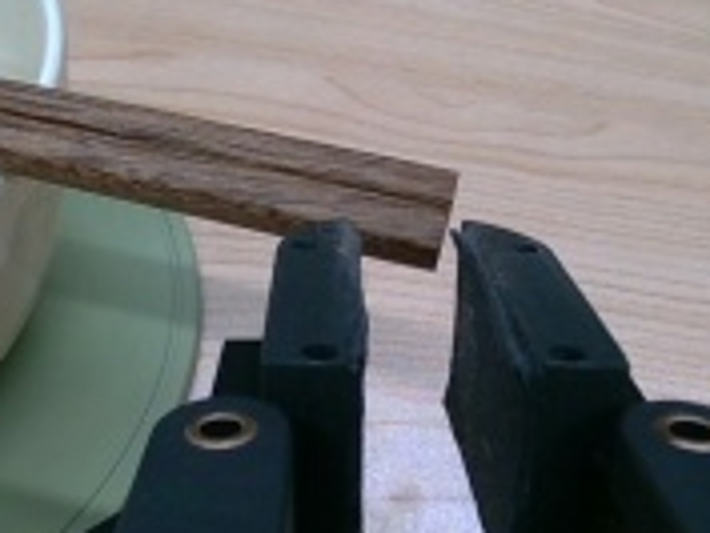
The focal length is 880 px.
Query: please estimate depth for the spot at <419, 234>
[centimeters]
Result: 9.9 cm
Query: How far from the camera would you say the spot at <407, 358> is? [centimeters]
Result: 18.5 cm
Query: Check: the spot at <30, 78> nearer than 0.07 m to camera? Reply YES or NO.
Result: NO
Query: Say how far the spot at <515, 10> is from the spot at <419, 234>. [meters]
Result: 0.187 m
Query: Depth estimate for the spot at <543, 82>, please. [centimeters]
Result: 24.5 cm
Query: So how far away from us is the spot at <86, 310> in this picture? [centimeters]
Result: 18.0 cm
